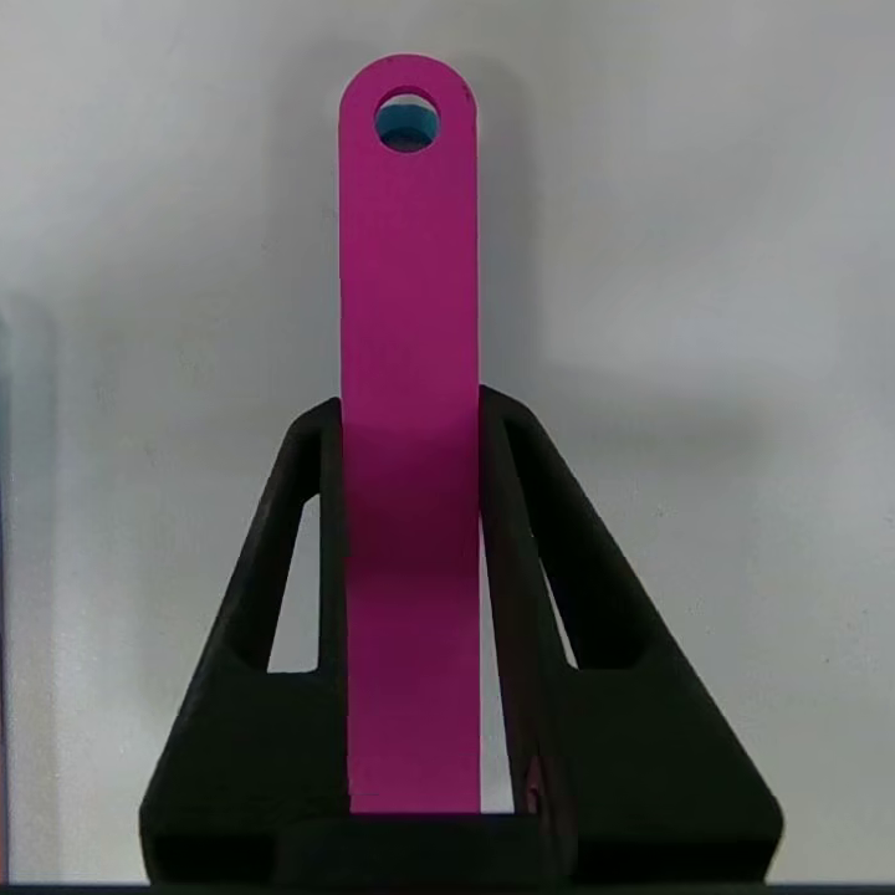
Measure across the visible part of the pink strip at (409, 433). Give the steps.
Real size ≈ 1.9 cm
Edge pixels: (342, 434), (478, 432)
Size in pixels = √((478 − 342)² + (434 − 432)²) = 136 px
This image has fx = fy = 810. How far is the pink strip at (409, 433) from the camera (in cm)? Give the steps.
Distance from the camera = focal length × real size / size in pixels = 810 × 1.9 / 136 = 11.3 cm
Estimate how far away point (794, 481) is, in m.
0.130
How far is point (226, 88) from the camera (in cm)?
12.8
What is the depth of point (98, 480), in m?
0.134
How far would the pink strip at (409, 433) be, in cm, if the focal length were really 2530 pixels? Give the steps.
Distance from the camera = focal length × real size / size in pixels = 2530 × 1.9 / 136 = 35.3 cm
